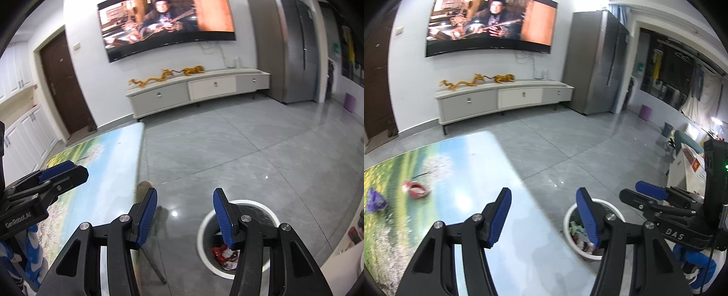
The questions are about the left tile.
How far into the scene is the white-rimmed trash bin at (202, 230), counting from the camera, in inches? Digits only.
13.8
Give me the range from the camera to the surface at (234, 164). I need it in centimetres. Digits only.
86.4
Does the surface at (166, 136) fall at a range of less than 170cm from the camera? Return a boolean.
True
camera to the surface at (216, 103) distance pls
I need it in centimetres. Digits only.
162.7
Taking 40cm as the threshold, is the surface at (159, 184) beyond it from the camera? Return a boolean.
True
